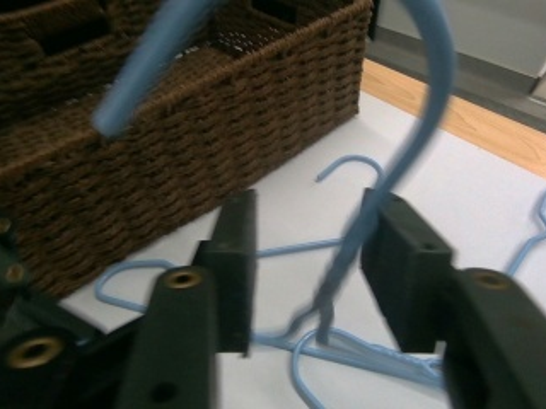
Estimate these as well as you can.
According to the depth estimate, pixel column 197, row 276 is 6.9 cm from the camera.
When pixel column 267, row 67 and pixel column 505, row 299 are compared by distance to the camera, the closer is pixel column 505, row 299.
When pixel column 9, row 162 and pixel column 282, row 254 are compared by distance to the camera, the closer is pixel column 282, row 254.
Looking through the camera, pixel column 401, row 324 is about 7.7 cm away.
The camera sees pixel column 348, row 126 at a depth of 39.5 cm.
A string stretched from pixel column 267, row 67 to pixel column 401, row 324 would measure 24.1 cm.
